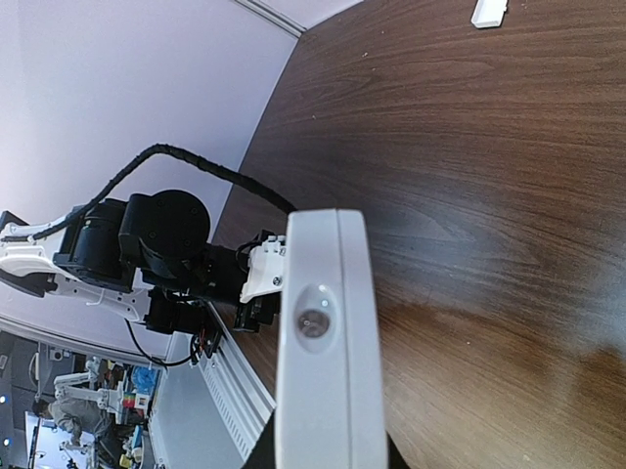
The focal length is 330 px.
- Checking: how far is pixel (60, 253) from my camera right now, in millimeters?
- About 254 millimeters
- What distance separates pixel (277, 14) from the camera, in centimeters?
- About 77.5 centimeters
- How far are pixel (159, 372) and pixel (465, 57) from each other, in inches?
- About 41.3 inches
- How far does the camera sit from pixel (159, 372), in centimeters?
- About 86.3 centimeters
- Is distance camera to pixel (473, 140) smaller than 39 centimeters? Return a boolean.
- True
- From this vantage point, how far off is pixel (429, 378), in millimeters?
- About 247 millimeters
